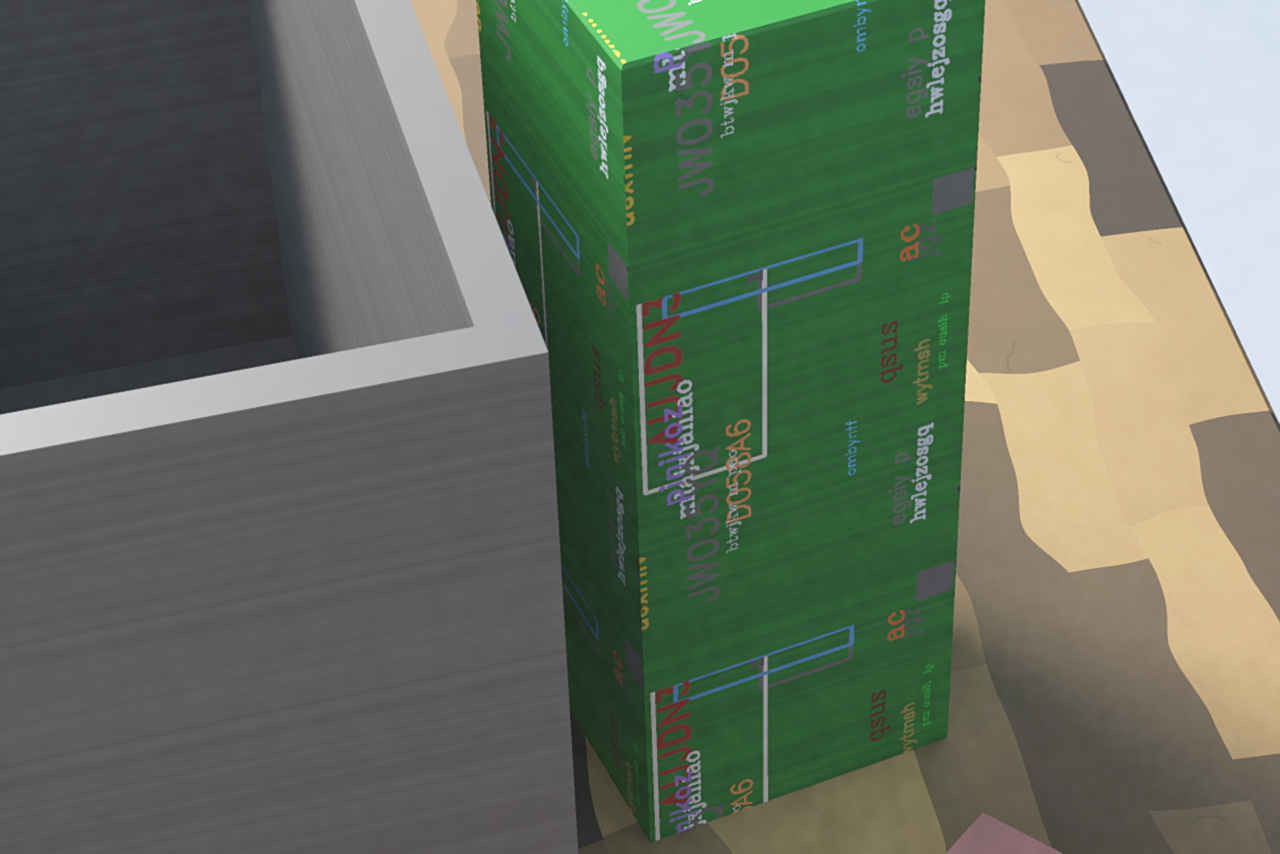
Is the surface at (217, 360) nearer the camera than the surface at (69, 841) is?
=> no
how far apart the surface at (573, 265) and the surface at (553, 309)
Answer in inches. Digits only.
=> 0.9
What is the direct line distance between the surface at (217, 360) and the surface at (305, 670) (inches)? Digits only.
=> 13.0
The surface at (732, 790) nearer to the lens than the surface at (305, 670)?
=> no
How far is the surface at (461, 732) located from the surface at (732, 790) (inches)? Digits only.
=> 7.2
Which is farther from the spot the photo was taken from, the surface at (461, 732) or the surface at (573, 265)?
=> surface at (573, 265)
